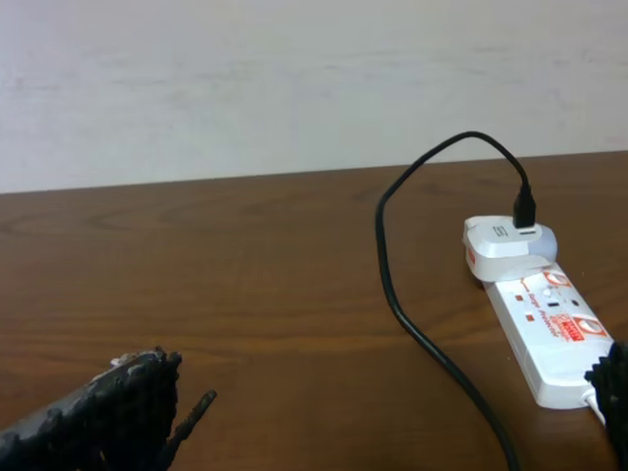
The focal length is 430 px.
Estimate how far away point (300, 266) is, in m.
0.422
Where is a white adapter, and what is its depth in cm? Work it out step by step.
Pixel: (558, 335)
Edges: (498, 217), (591, 405)
Apparent span = sqrt((591 - 498)^2 + (405 - 217)^2) = 210 px
True span: about 15.5 cm
Depth = focal length * true span / apparent span = 430 * 15.5 / 210 = 31.7 cm
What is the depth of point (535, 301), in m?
0.323
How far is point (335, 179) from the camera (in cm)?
59.8
